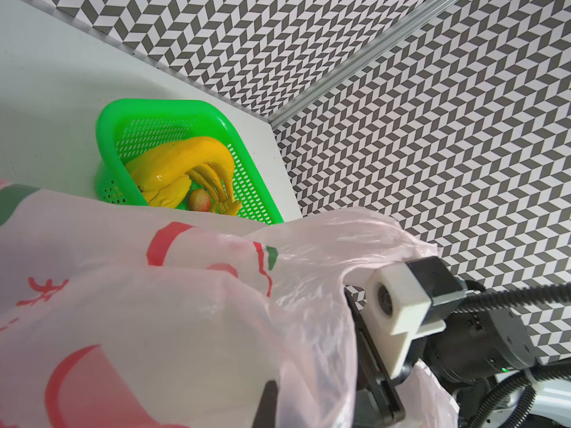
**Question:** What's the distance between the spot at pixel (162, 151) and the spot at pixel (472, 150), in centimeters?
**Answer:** Best guess: 71.0 cm.

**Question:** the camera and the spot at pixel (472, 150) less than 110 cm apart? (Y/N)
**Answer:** Y

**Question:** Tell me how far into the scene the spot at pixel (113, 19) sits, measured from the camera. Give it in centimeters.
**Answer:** Looks like 46.2 cm.

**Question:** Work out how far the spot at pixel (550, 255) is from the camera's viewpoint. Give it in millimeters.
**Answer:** 654 mm from the camera.

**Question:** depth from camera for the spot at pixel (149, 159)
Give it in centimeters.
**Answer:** It's 33.5 cm away.

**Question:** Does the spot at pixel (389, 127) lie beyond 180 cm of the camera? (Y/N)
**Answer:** N

